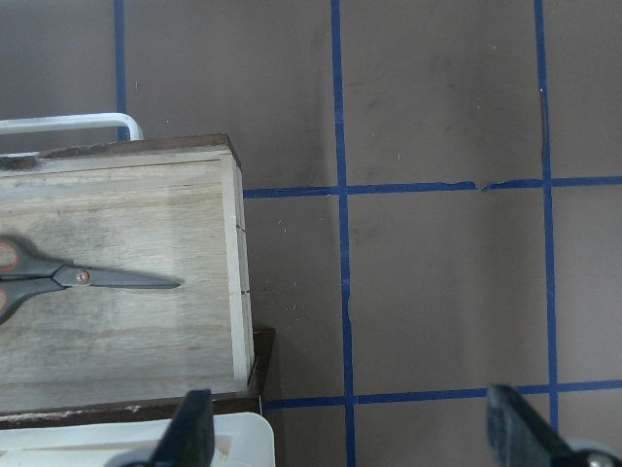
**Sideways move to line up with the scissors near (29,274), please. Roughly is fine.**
I'd say 25 centimeters to the left.

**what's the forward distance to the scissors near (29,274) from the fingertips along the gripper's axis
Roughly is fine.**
21 centimeters ahead.

